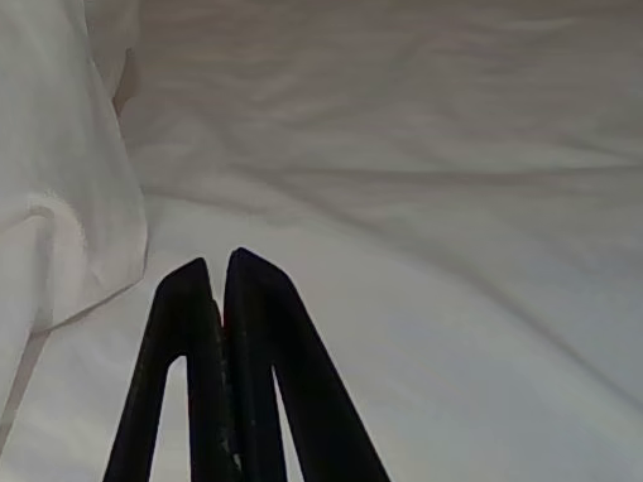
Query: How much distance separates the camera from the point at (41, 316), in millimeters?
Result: around 362 millimeters
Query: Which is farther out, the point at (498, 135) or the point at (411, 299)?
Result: the point at (498, 135)
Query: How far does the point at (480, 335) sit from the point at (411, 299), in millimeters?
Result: around 35 millimeters
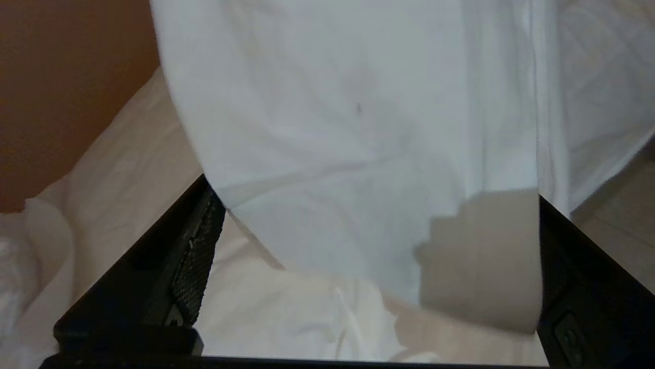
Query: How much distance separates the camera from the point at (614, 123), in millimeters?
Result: around 247 millimeters
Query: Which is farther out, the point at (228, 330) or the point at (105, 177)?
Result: the point at (105, 177)
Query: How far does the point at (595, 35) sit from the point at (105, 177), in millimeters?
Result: around 1063 millimeters
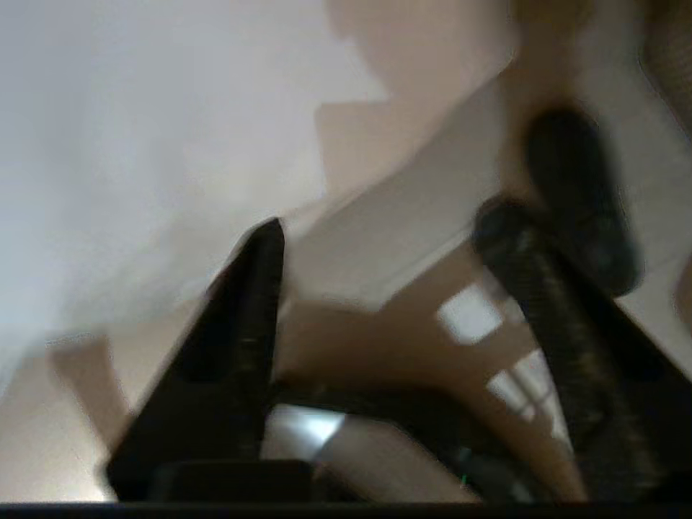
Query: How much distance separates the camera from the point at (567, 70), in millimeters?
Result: around 591 millimeters
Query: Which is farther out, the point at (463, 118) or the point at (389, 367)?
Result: the point at (389, 367)
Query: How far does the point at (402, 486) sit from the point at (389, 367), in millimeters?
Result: around 247 millimeters
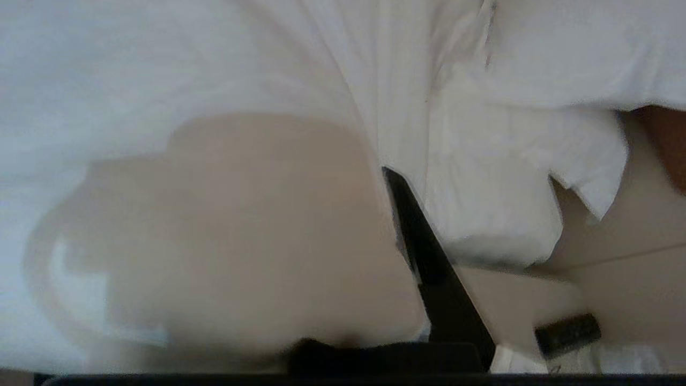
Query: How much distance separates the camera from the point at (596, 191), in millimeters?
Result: around 635 millimeters
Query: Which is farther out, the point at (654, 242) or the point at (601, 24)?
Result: the point at (654, 242)
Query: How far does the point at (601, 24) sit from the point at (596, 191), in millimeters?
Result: around 331 millimeters
